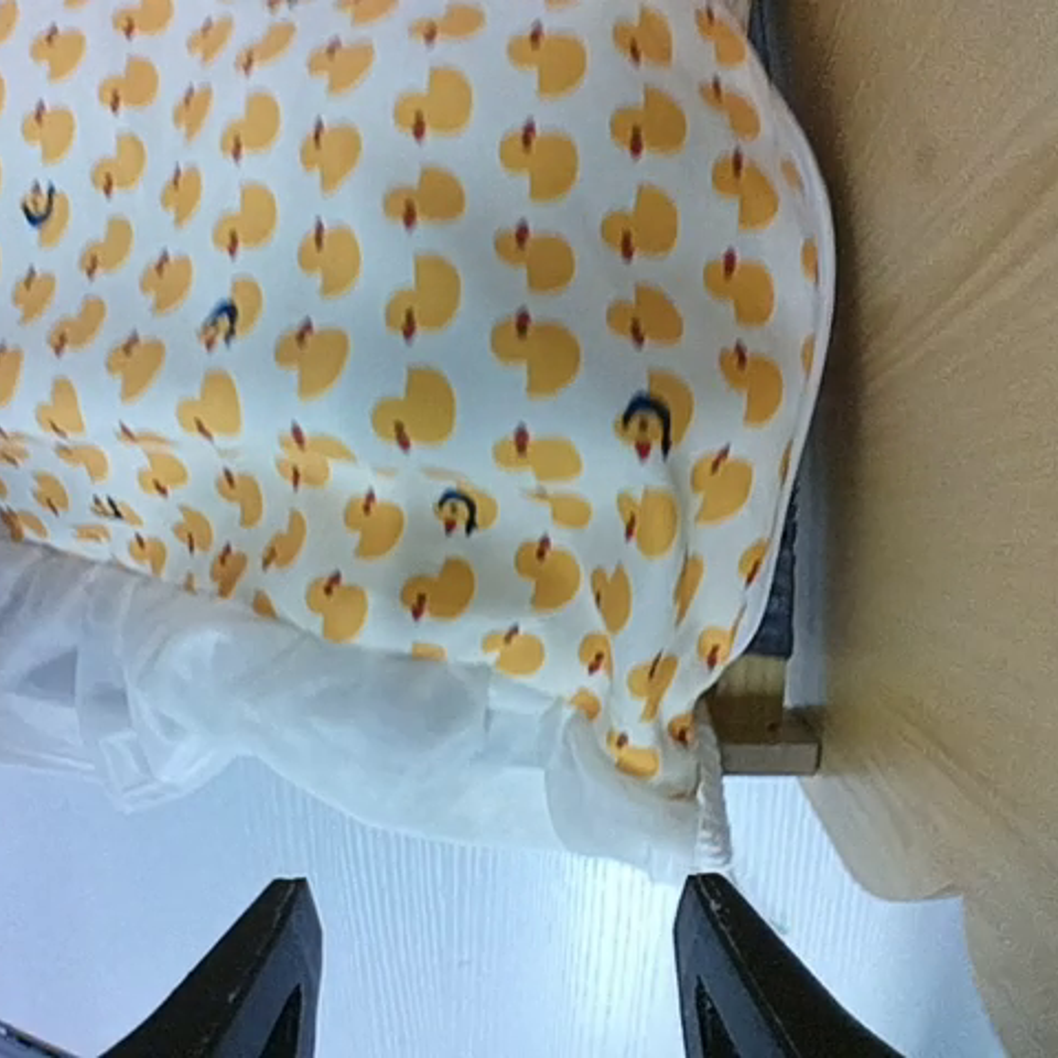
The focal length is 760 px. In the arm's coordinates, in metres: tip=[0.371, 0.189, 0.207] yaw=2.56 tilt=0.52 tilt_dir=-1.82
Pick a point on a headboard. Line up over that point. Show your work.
Headboard: at (1003, 441)
Spot straight below the gripper: (563, 754)
Error right in the image ≈ 0.073 m
Error up in the image ≈ 0.064 m
Image right, in the arm's axes = (cos(yaw), sin(yaw)) = (cos(2.56), sin(2.56)) = (-0.836, 0.549)
Image up, in the arm's axes = (-sin(yaw), cos(yaw)) = (-0.549, -0.836)
Move = error right × image right + error up × image up = 0.073 × (-0.836, 0.549) + 0.064 × (-0.549, -0.836) = (-0.096, -0.013) m
Goal = tip + move = (0.371, 0.189) + (-0.096, -0.013) = (0.275, 0.176) m
Distance to move = √((-0.096)² + (-0.013)²) = 0.097 m
Lined up before the move (within 0.02 m)? 0.097 ≥ 0.02, so no
